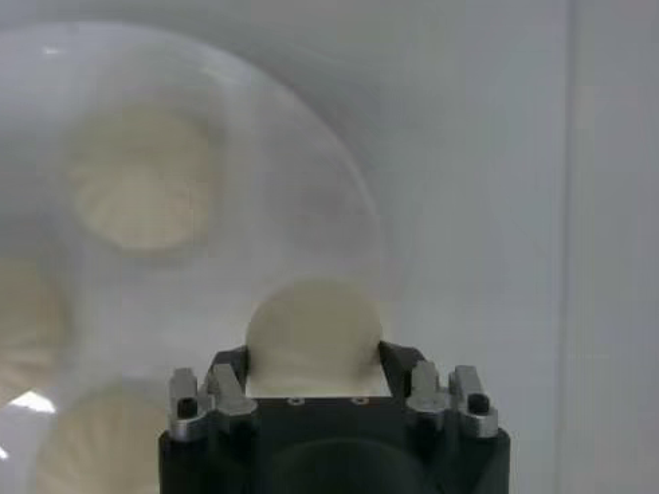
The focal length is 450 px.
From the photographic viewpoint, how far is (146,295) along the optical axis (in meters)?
0.245

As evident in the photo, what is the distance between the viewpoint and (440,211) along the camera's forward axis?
326 mm

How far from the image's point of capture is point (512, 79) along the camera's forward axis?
1.141 feet

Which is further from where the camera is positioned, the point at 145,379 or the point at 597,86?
the point at 597,86

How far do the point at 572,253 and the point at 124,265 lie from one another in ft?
1.106

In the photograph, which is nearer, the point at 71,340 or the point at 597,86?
the point at 71,340

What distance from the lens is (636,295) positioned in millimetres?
396

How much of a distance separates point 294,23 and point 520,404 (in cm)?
32.8

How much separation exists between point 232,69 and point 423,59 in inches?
5.75

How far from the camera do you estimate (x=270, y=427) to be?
0.484ft

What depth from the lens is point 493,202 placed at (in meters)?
0.344

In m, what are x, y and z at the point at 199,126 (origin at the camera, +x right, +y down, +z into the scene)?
(-0.074, -0.068, 0.247)

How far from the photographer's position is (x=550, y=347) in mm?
372

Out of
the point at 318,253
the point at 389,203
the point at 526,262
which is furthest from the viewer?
the point at 526,262

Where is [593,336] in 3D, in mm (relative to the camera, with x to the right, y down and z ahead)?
(216, 73, 378)

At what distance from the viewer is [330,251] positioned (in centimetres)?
27.5

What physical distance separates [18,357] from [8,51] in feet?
0.497

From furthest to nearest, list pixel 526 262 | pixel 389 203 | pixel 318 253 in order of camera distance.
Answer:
pixel 526 262, pixel 389 203, pixel 318 253

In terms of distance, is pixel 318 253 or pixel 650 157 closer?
pixel 318 253

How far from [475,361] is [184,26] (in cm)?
30.2

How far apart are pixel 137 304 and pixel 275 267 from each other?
8.2 centimetres

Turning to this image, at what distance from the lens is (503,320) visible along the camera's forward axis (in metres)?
0.351

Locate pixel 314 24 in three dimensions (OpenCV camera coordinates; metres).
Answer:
(-0.010, -0.142, 0.285)
